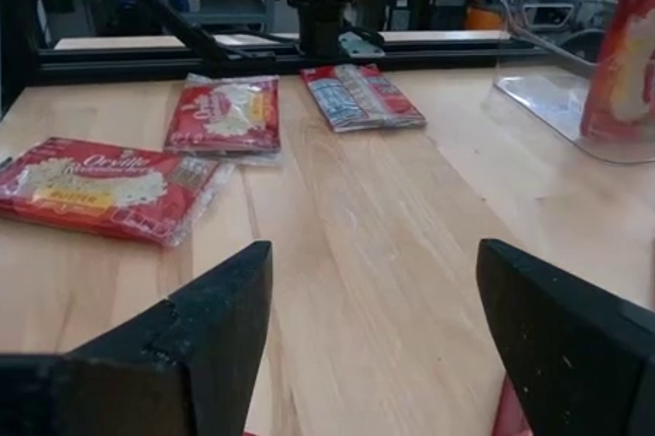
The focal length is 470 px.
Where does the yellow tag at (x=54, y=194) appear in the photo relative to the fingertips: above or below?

Above

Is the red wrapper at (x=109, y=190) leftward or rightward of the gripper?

left

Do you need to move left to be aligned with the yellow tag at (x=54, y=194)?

Yes

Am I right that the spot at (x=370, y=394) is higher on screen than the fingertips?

No

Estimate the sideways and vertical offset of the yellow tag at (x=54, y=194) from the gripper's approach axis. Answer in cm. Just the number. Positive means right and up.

[-20.8, -7.4]

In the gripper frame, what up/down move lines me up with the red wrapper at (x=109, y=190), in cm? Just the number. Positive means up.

-7.4

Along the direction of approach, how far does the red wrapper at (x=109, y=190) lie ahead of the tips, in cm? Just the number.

22.2

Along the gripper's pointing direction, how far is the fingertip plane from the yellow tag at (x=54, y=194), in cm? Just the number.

21.3

